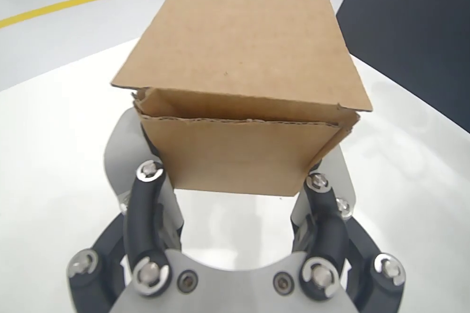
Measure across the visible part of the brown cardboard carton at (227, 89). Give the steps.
Physical size: about 8.5 cm
Opposite edges: (113, 80), (370, 101)
Apparent size = sqrt((370 - 113)^2 + (101 - 80)^2) = 258 px
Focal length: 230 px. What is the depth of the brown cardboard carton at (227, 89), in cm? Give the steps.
Distance = focal length * physical size / apparent size = 230 * 8.5 / 258 = 7.6 cm
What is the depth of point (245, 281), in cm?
5.8
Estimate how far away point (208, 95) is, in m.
0.07
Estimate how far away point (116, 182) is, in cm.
8.3
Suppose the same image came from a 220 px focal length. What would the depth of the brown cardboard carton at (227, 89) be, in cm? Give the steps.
Distance = focal length * physical size / apparent size = 220 * 8.5 / 258 = 7.2 cm
